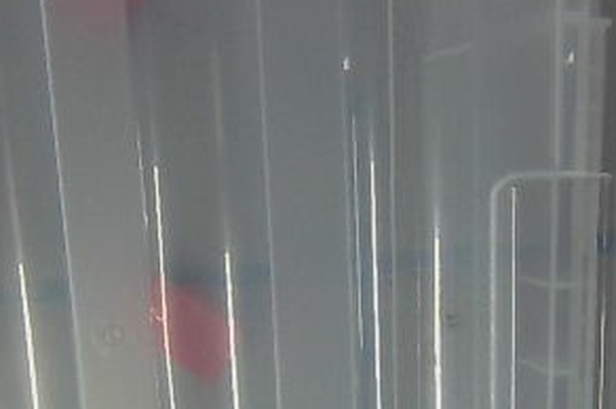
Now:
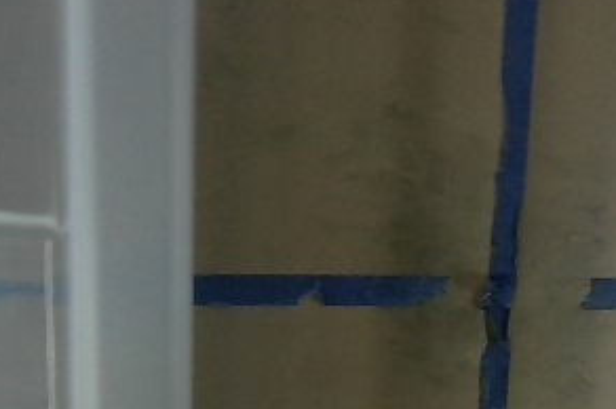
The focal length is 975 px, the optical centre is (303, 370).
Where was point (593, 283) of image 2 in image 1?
out of view
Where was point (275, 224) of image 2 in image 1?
out of view
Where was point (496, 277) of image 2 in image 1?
out of view
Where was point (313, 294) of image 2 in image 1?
out of view
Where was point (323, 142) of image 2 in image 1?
out of view
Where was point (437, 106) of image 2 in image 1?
out of view
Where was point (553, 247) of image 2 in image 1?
out of view
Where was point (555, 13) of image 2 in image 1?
out of view
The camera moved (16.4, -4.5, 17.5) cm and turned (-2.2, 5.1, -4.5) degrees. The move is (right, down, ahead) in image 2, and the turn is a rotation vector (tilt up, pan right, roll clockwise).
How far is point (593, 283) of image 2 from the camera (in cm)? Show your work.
In image 1: out of view, so can't triangulate
Depth ≈ 31.4 cm
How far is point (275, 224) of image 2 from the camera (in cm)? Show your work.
In image 1: out of view, so can't triangulate
Depth ≈ 30.3 cm
